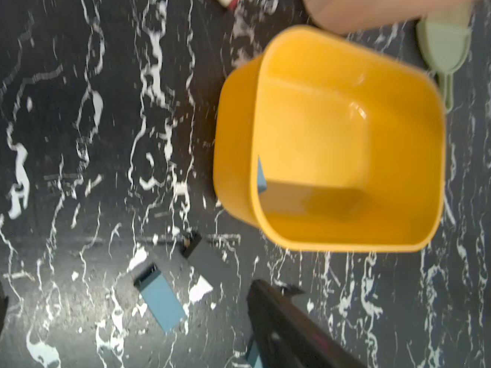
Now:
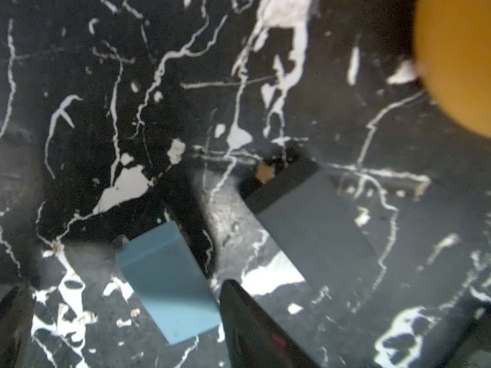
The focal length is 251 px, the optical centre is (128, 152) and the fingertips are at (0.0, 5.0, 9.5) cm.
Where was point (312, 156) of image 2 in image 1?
[200, 233]
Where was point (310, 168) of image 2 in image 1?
[199, 238]
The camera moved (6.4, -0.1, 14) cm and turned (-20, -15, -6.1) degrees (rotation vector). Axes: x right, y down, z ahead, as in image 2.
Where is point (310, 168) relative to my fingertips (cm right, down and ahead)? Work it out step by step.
Same point in image 1: (199, 238)
Lens distortion: small, but non-square pixels can throw off triangulation
Depth: about 8.0 cm
Right of the camera = (x - centre x) * depth / focal length = (310 - 128) * 8.0 / 251 = 5.8 cm
Down from the camera = (y - centre y) * depth / focal length = (168 - 152) * 8.0 / 251 = 0.5 cm
Offset = (right, down, depth) - fingertips = (5.8, 0.5, 8.0) - (0.0, 5.0, 9.5) = (5.8, -4.5, -1.5) cm
Would closing now pinch that exact spot? no
